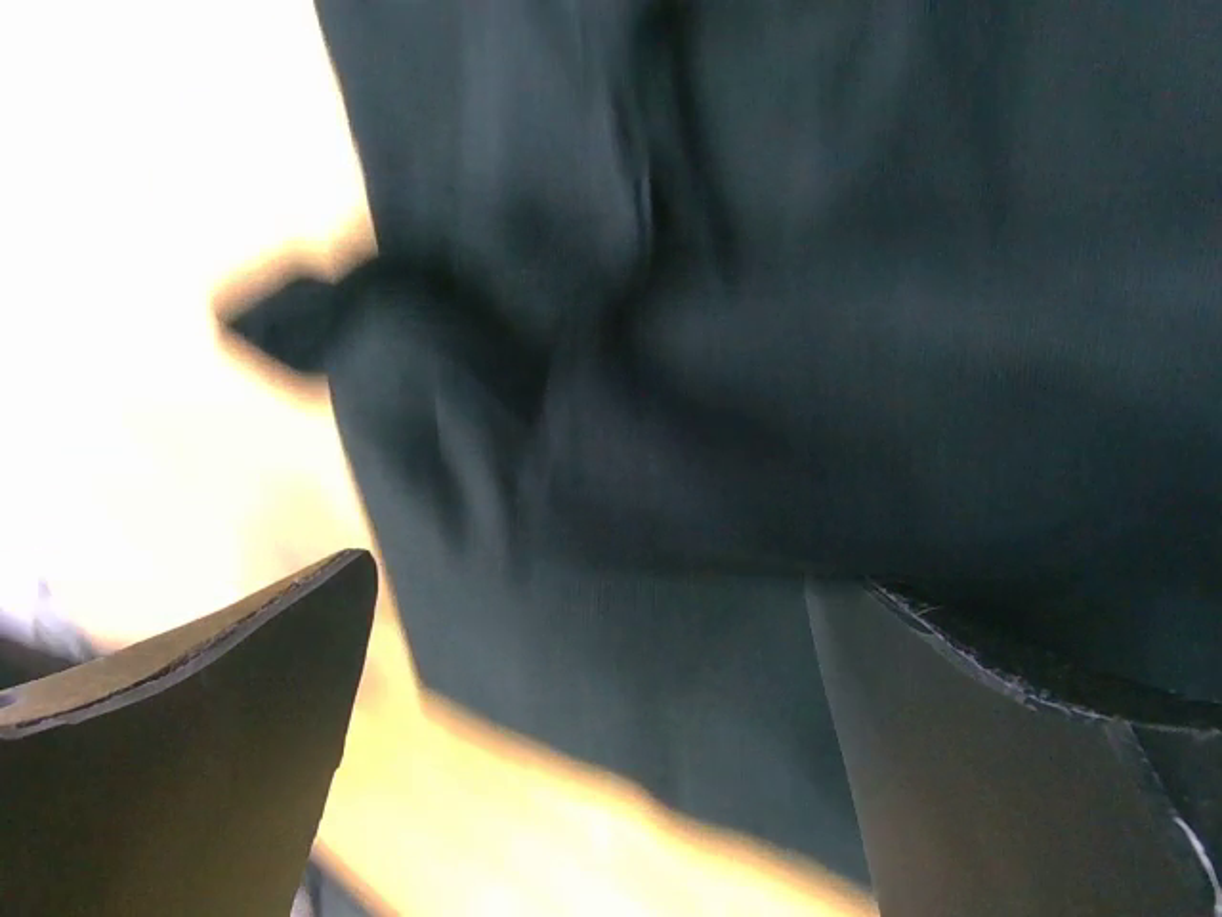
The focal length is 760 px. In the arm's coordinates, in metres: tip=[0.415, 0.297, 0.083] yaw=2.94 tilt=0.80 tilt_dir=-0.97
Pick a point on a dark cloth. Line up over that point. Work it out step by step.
Dark cloth: pixel (749, 297)
Going straight down, the gripper lands at: (669, 511)
Error right in the image: about 0.014 m
Error up in the image: about 0.049 m
Image right, in the arm's axes = (cos(yaw), sin(yaw)) = (cos(2.94), sin(2.94)) = (-0.980, 0.200)
Image up, in the arm's axes = (-sin(yaw), cos(yaw)) = (-0.200, -0.980)
Move = error right * image right + error up * image up = 0.014 * (-0.980, 0.200) + 0.049 * (-0.200, -0.980) = (-0.024, -0.045) m
Target = tip + move = (0.415, 0.297) + (-0.024, -0.045) = (0.391, 0.252) m
Length of the move = sqrt((-0.024)^2 + (-0.045)^2) = 0.051 m
Already lined up (within 0.02 m)? 0.051 >= 0.02, so no
